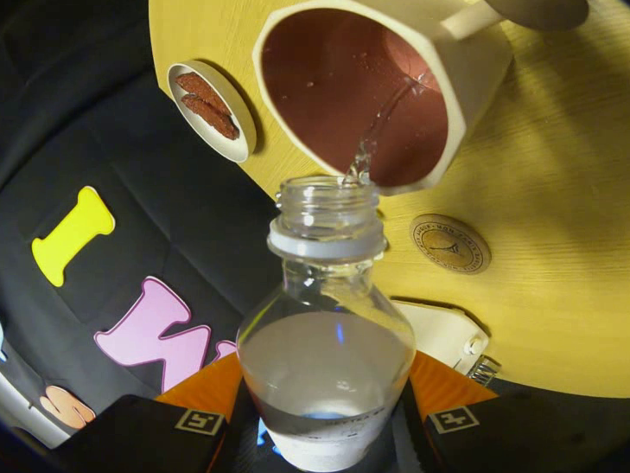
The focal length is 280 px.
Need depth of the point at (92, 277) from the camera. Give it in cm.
55.3 cm

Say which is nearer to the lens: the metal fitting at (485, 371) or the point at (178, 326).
the metal fitting at (485, 371)

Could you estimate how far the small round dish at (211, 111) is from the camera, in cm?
37.1 cm

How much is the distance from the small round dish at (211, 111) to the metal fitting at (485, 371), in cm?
75.0 cm

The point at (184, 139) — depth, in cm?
65.5 cm

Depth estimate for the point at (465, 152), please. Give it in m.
0.194 m

